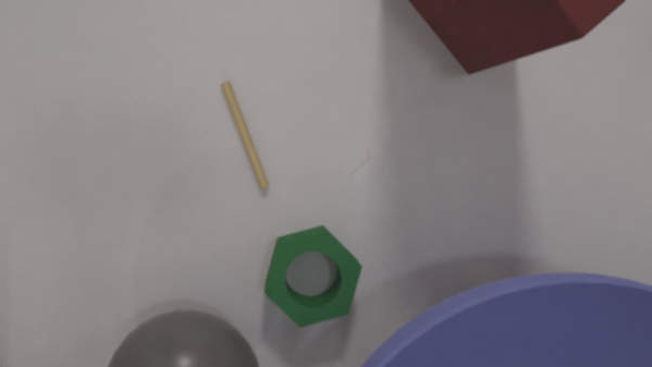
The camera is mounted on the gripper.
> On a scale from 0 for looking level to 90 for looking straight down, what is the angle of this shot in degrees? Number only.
84
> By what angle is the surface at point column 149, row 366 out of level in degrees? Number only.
38
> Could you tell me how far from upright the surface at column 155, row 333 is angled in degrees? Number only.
25
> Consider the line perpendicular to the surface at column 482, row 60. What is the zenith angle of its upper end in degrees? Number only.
90
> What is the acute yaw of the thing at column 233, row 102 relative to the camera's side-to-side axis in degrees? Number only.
70
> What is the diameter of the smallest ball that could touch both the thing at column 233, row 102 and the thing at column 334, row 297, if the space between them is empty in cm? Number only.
2.4
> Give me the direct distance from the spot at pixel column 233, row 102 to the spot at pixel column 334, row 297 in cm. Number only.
9.8
